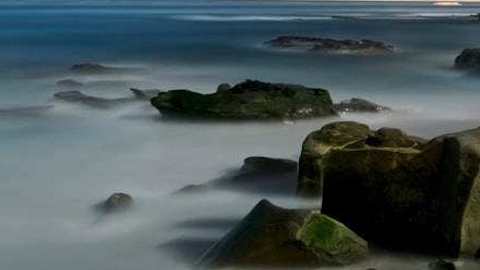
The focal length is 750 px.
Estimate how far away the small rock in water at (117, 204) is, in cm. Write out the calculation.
Edges: (96, 205), (133, 199)
Physical span ≈ 37.6 cm
Apparent span = √((133 − 96)² + (205 − 199)²) = 37 px
Depth = focal length × physical span / apparent span = 750 × 37.6 / 37 = 762.2 cm
